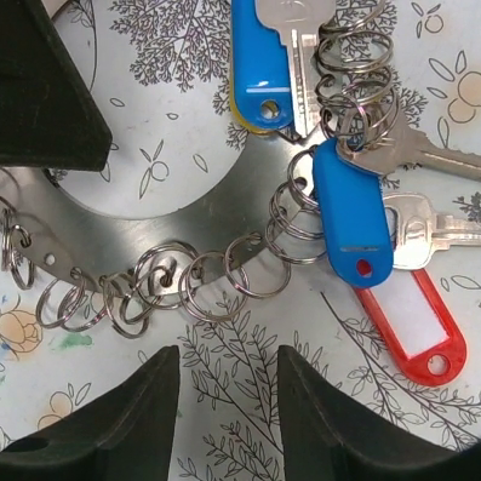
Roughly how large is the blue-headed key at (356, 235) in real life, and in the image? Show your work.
Actual size ≈ 4.0 cm
Opposite edges: (342, 160), (367, 287)
Apparent size = sqrt((367 - 342)^2 + (287 - 160)^2) = 129 px
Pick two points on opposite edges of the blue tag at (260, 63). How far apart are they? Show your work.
Actual size ≈ 1.7 cm
Opposite edges: (232, 67), (287, 61)
Apparent size = sqrt((287 - 232)^2 + (67 - 61)^2) = 55 px
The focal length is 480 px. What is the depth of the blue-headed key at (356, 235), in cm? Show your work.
Distance from the camera = focal length * actual size / apparent size = 480 * 4.0 / 129 = 14.9 cm
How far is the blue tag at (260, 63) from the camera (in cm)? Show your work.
Distance from the camera = focal length * actual size / apparent size = 480 * 1.7 / 55 = 14.8 cm
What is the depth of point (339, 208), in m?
0.144
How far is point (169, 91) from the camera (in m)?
0.165
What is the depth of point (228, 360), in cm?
16.4
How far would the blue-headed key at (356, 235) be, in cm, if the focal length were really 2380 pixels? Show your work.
Distance from the camera = focal length * actual size / apparent size = 2380 * 4.0 / 129 = 73.8 cm
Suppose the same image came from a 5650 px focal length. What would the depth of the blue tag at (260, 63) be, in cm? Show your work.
Distance from the camera = focal length * actual size / apparent size = 5650 * 1.7 / 55 = 174.6 cm
